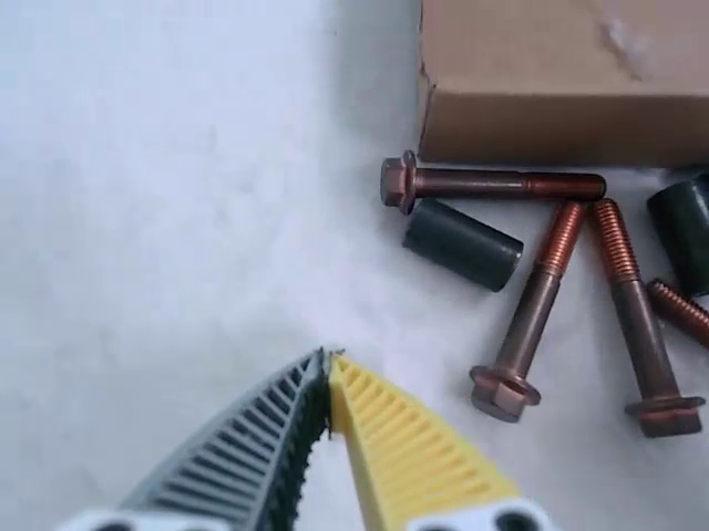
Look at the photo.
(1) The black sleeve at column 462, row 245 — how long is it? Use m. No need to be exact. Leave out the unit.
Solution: 0.03
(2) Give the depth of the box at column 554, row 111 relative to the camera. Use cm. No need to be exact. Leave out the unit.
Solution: 15
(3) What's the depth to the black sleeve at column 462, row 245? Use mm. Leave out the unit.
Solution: 153
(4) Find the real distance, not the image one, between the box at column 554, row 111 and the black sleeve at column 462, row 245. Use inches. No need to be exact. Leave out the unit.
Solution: 2
